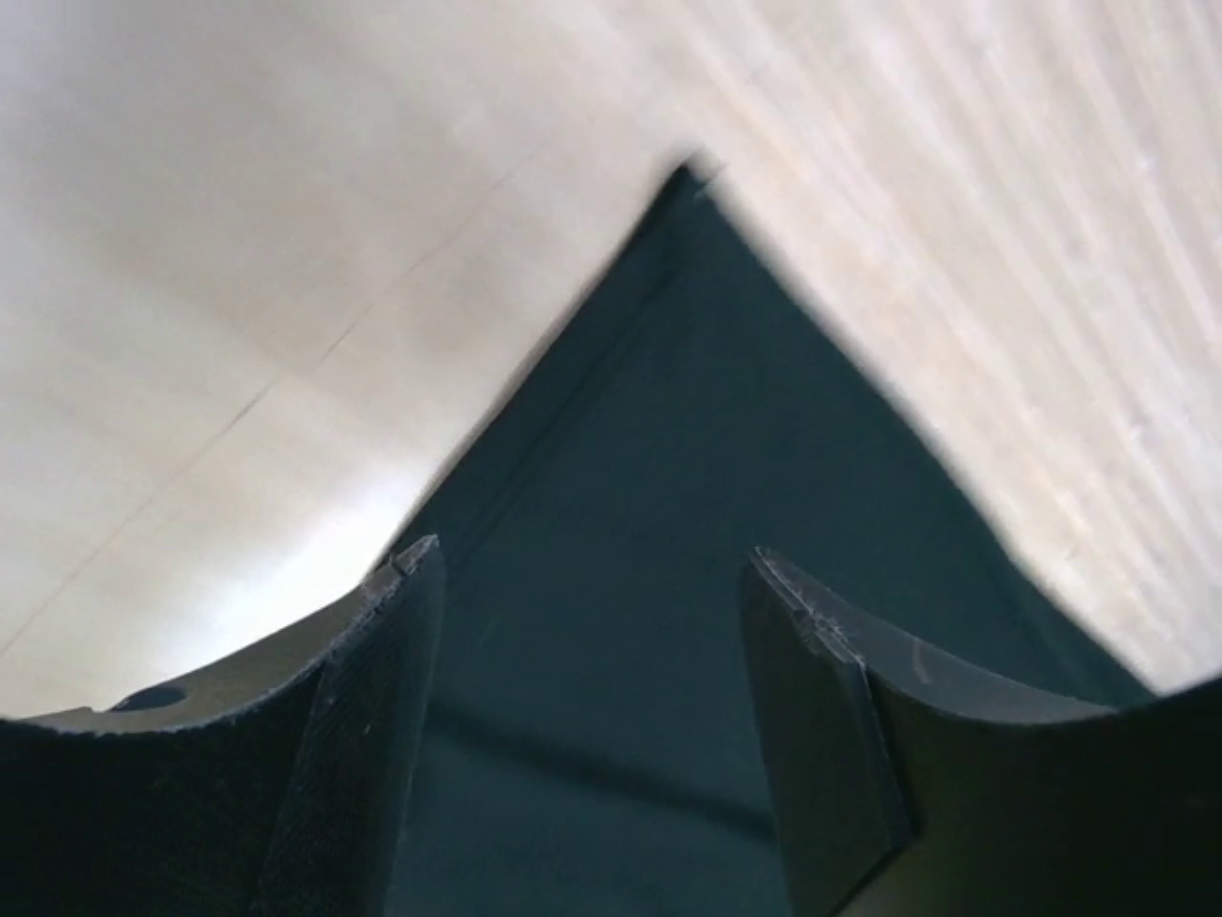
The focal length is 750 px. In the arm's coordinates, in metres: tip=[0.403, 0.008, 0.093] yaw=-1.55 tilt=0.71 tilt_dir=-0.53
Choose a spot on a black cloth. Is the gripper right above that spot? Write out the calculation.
Black cloth: pixel (690, 428)
Going straight down, the gripper lands at: (487, 456)
Offset right in the picture ≈ 0.067 m
Offset up in the picture ≈ 0.002 m
Picture right, in the arm's axes = (cos(yaw), sin(yaw)) = (cos(-1.55), sin(-1.55)) = (0.021, -1.000)
Picture up, in the arm's axes = (-sin(yaw), cos(yaw)) = (1.000, 0.021)
Move = offset right × picture right + offset up × picture up = 0.067 × (0.021, -1.000) + 0.002 × (1.000, 0.021) = (0.003, -0.067) m
Goal = tip + move = (0.403, 0.008) + (0.003, -0.067) = (0.406, -0.059) m
Distance to move = √(0.003² + (-0.067)²) = 0.067 m
Lined up (within 0.02 m)? 0.067 ≥ 0.02, so no
